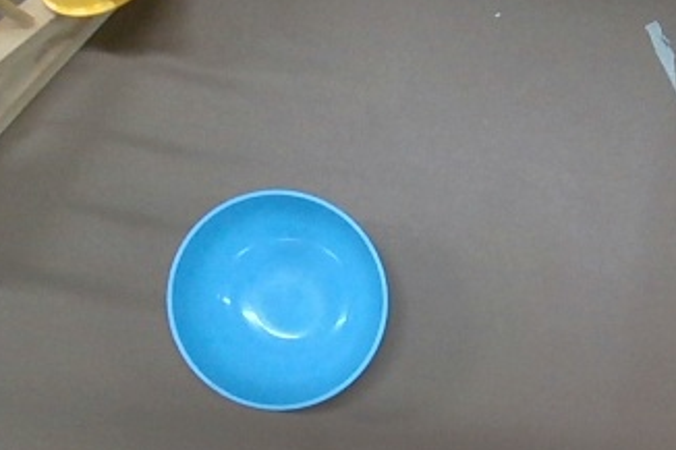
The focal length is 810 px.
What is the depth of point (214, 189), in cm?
53.7
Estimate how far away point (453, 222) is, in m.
0.542
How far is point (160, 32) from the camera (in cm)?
53.0
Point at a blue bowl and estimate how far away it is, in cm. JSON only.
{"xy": [276, 280], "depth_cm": 52.6}
